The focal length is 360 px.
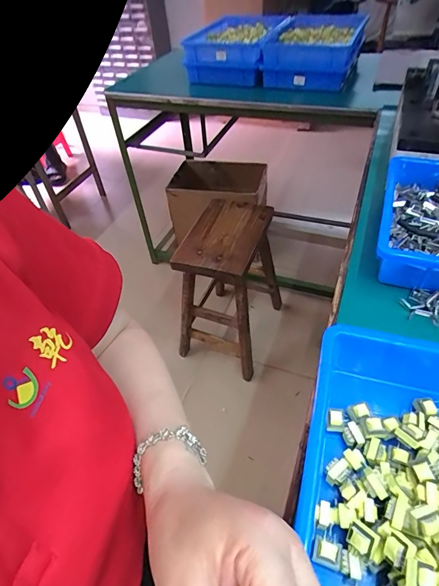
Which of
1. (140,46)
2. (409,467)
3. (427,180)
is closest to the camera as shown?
(409,467)

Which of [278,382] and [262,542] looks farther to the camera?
[278,382]

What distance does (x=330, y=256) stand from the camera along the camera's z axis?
1589 millimetres

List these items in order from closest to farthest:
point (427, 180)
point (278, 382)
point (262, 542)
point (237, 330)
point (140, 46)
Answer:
point (262, 542) < point (427, 180) < point (237, 330) < point (278, 382) < point (140, 46)

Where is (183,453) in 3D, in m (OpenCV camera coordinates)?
(-0.024, 0.108, 0.243)

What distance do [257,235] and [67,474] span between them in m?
0.870

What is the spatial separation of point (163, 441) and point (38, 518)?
8.5cm

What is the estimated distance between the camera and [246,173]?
141.5cm

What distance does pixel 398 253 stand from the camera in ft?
1.363

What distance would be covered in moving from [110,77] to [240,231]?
2.068 m

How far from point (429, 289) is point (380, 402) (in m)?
0.159

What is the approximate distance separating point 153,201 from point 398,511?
142.3 cm

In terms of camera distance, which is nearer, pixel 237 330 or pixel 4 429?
pixel 4 429

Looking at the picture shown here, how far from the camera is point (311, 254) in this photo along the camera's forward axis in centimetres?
165.2

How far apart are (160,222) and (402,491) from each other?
4.548 ft

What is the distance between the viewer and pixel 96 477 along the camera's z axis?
21.4 cm

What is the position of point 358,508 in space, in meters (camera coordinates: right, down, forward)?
(0.108, 0.169, 0.282)

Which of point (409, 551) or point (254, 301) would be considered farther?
point (254, 301)

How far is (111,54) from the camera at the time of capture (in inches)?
89.67

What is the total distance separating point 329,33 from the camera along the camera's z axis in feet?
3.384

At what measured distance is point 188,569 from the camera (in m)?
0.167

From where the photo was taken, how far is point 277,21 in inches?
41.86

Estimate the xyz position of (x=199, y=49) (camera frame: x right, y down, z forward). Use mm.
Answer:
(-56, -699, 1033)
